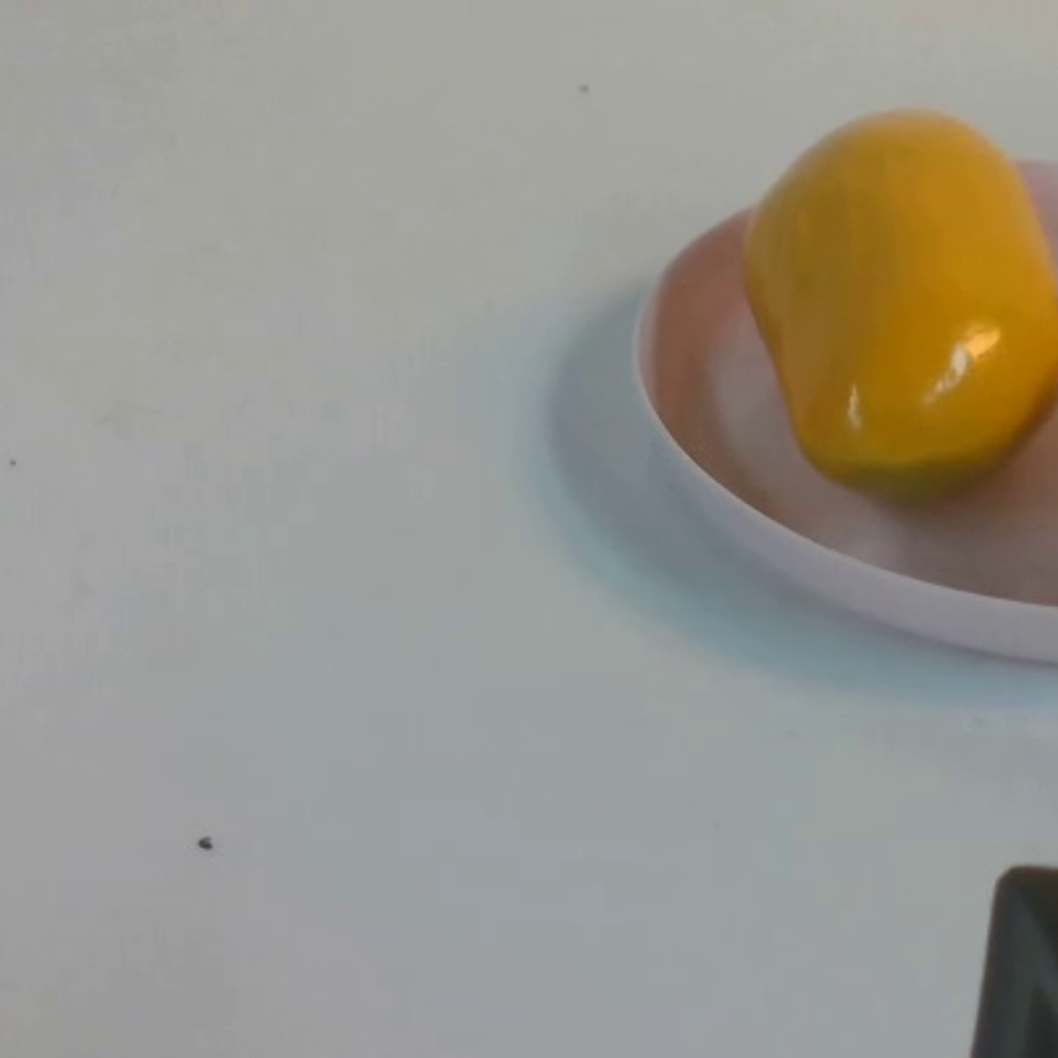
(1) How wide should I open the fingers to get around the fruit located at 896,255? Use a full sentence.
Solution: The real width of the fruit located at 896,255 is roughly 0.056 m.
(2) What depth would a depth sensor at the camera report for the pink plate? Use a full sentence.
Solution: The estimated depth of the pink plate from the camera is 0.322 m.
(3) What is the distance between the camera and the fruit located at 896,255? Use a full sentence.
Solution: From the look of it, the fruit located at 896,255 is 0.306 m from the camera.
